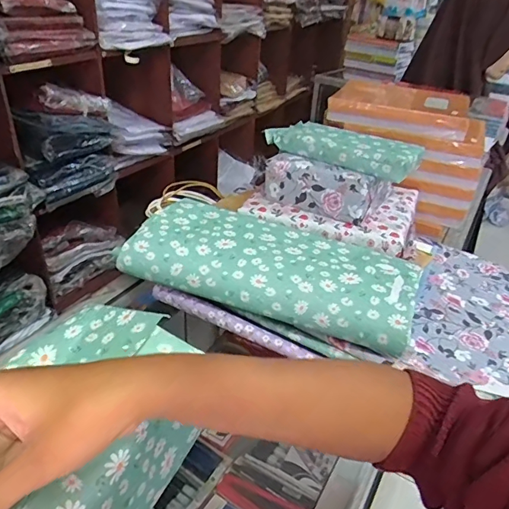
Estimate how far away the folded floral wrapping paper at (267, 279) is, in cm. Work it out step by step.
Endpoints: (141, 225), (414, 315)
Physical span ≈ 33.7 cm
Span in pixels = √((414 - 141)² + (315 - 225)²) = 287 px
Focal length ≈ 450 px
Distance from the camera = focal length · physical span / span in pixels = 450 · 33.7 / 287 = 52.8 cm
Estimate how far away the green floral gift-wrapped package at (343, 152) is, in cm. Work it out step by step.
Endpoints: (264, 131), (417, 167)
Physical span ≈ 21.4 cm
Span in pixels = √((417 - 264)² + (167 - 131)²) = 157 px
Distance from the camera = focal length · physical span / span in pixels = 450 · 21.4 / 157 = 61.3 cm
